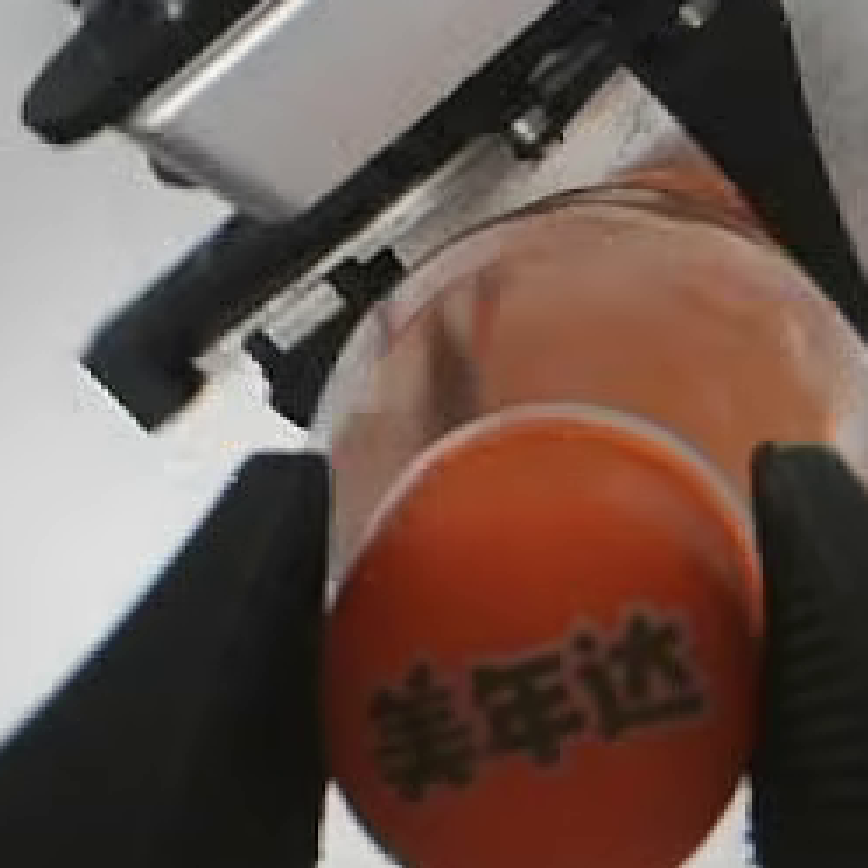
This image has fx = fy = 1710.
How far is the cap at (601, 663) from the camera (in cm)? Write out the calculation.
Physical span: about 2.5 cm
Edges: (327, 651), (758, 670)
Span in the image = sqrt((758 - 327)^2 + (670 - 651)^2) = 431 px
Distance from the camera = focal length * physical span / span in the image = 1710 * 2.5 / 431 = 9.9 cm
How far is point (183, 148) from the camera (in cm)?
18.0
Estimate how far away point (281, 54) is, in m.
0.18
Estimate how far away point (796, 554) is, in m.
0.10
